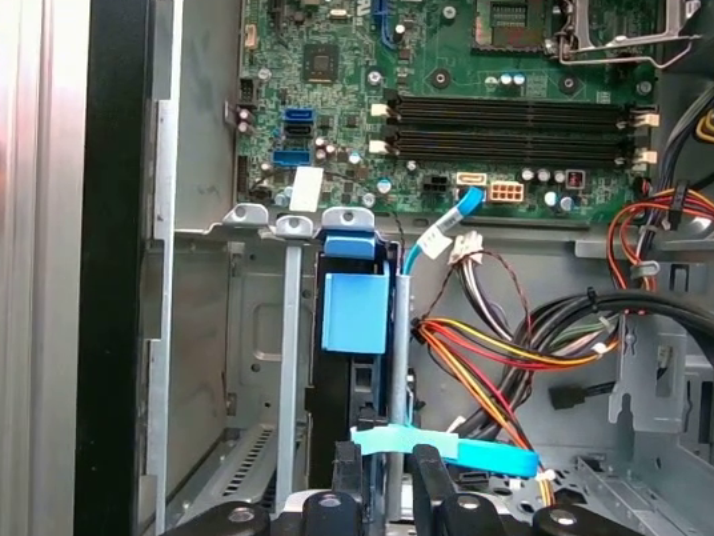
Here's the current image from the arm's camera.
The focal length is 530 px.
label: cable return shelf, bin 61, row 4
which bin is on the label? bin 61
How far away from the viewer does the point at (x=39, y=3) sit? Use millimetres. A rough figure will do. Approx. 333 millimetres.
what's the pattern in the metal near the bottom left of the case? a row of slots
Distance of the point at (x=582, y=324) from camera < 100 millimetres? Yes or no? No.
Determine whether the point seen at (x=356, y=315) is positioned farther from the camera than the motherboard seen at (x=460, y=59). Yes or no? No.
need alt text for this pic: A gripper reaches into an open computer case with a green circuit board and bundled cables.
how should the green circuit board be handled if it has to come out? Power off, ground yourself and hold it by the edges.
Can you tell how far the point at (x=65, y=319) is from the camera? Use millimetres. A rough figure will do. Approx. 341 millimetres.
